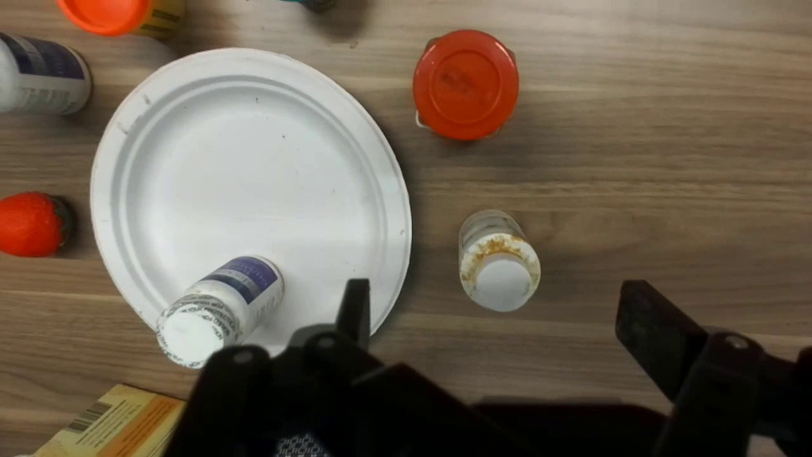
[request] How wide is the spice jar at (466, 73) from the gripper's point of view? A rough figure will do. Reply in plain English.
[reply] The spice jar at (466, 73) measures 4 centimeters across.
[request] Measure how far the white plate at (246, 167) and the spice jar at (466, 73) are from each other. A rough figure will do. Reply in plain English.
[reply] Going straight from the white plate at (246, 167) to the spice jar at (466, 73) covers 19 centimeters.
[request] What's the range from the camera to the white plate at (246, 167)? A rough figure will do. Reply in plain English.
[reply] The scene depth at the white plate at (246, 167) is 32 centimeters.
